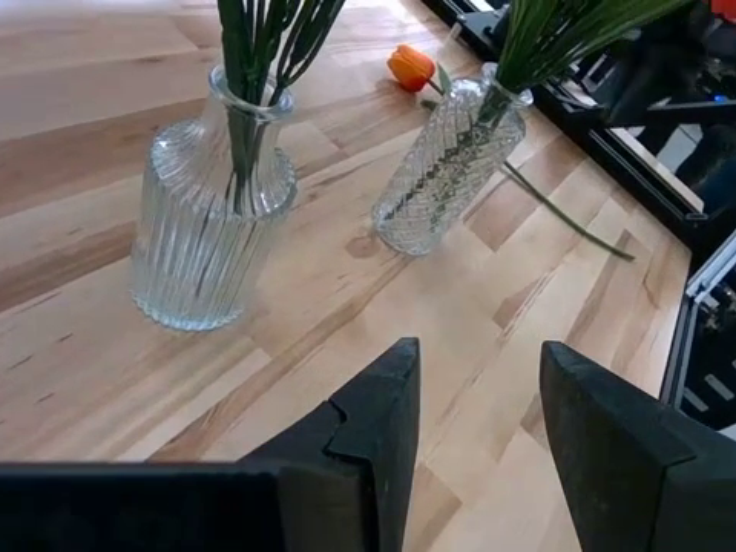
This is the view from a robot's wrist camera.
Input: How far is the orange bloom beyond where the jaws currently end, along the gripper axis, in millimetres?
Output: About 418 mm.
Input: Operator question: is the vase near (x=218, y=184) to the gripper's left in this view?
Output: yep
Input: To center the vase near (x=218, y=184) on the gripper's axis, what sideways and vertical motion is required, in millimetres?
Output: It's 97 mm left and 25 mm up.
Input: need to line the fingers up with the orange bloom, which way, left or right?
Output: Confirmed: left.
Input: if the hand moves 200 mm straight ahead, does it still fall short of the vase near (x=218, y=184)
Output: nope
